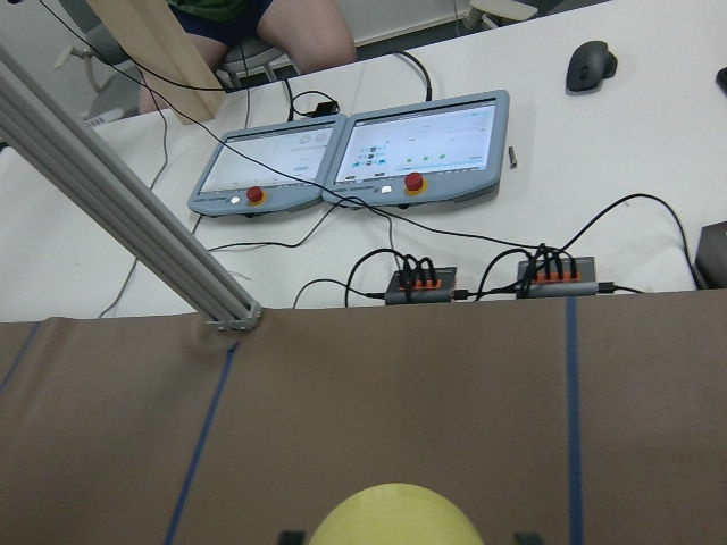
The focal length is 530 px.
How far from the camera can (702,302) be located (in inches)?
19.41

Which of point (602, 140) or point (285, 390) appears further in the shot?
point (602, 140)

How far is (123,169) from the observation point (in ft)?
1.568

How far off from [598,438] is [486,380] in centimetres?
11.1

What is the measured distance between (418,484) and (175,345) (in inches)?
15.10

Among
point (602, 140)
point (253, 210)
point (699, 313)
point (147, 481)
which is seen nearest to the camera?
point (699, 313)

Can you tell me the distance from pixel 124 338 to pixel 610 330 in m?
0.628

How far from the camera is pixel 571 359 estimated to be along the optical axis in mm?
507

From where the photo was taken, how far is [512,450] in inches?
18.82

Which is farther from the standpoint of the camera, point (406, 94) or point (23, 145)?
point (406, 94)

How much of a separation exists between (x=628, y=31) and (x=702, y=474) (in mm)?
771

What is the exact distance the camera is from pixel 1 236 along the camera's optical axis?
127.5cm

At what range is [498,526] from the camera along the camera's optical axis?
0.446 metres

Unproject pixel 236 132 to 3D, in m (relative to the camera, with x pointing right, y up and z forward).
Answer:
(-0.268, 0.290, 1.100)

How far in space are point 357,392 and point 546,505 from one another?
215 millimetres

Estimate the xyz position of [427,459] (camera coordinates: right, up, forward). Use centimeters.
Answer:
(6.0, -18.0, 50.0)

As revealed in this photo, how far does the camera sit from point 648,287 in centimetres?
62.5

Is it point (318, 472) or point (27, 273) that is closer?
point (318, 472)

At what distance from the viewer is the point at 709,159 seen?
2.294 feet

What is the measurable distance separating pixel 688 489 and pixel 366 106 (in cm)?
84.8

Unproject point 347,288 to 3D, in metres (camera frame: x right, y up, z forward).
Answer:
(-0.026, -0.026, 0.765)

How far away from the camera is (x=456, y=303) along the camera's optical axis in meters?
0.587

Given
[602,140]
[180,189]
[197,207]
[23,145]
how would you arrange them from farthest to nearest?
[180,189], [197,207], [602,140], [23,145]
